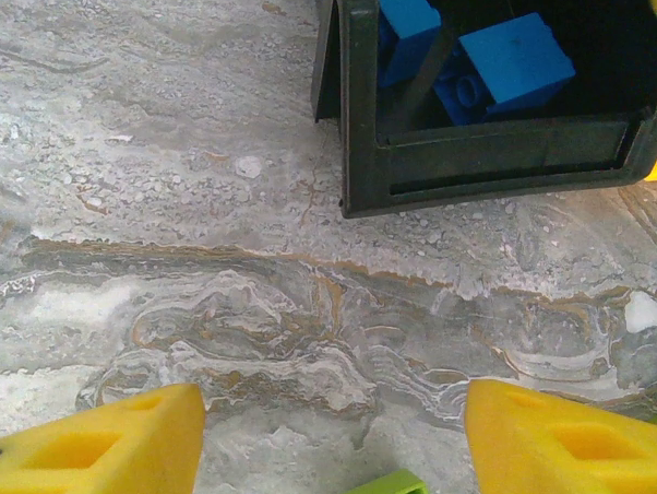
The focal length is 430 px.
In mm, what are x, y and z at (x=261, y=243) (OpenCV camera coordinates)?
(-27, -2, 171)

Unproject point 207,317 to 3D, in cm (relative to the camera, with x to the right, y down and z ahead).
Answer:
(-4.5, 2.6, 16.1)

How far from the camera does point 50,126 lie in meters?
0.173

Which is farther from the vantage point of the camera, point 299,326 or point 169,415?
point 299,326

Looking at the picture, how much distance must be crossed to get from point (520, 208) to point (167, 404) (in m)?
0.165

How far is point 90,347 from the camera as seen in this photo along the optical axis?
0.503 ft

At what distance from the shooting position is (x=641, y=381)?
174 millimetres

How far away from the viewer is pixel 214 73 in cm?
18.8

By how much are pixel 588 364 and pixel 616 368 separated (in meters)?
0.012

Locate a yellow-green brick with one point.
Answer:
(385, 490)

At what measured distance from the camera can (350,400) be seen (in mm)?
159

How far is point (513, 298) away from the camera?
0.177 m

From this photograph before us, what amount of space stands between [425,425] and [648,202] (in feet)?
0.483

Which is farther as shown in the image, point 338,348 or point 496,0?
point 496,0

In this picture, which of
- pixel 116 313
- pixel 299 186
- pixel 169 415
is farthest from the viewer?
pixel 299 186

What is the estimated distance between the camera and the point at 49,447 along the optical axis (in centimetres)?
6.7

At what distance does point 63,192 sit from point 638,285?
0.243m

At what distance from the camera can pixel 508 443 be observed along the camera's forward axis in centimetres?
7.2
